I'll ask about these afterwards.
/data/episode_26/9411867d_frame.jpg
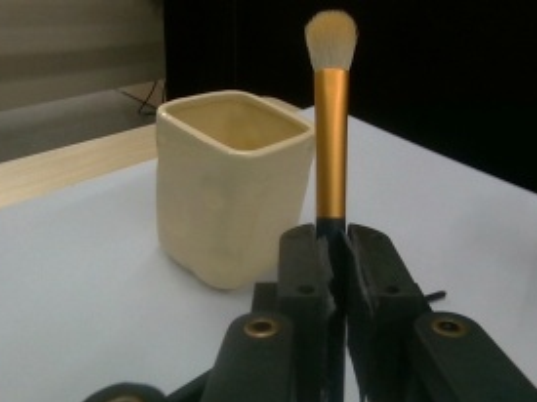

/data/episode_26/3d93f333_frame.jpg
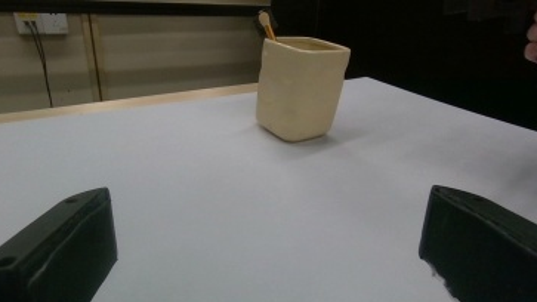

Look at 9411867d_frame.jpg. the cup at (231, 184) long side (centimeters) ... 14
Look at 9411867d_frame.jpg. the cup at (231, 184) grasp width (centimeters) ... 10
